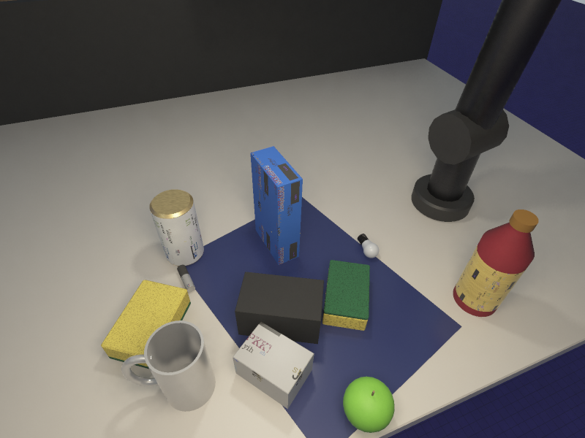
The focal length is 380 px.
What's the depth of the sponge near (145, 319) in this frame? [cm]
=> 53.5
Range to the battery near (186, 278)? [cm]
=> 61.3
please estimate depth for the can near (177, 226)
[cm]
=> 57.9
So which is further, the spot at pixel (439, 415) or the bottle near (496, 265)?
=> spot at pixel (439, 415)
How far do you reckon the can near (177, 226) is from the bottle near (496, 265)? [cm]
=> 45.9
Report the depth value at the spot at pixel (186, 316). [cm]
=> 58.1
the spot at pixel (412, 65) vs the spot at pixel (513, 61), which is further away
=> spot at pixel (412, 65)
